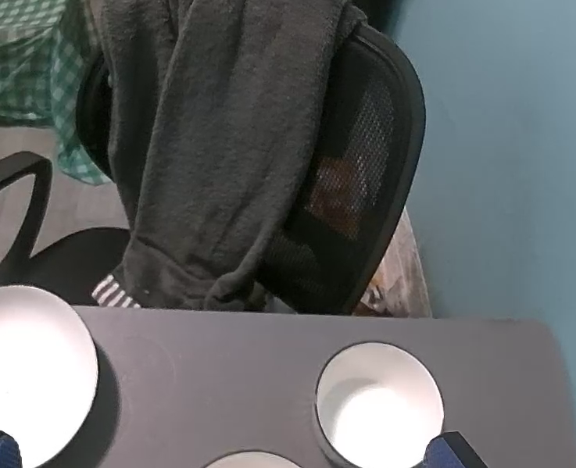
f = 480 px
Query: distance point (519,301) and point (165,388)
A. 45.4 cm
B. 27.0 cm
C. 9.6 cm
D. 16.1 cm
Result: A.
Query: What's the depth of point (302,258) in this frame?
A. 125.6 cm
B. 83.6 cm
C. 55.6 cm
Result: C.
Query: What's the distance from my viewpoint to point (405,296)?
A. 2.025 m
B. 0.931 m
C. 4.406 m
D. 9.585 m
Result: B.
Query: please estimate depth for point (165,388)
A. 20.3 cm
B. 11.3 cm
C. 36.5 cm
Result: C.
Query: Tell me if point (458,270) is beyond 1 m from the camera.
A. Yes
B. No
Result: B.
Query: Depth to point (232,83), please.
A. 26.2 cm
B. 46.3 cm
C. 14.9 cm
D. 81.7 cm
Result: B.
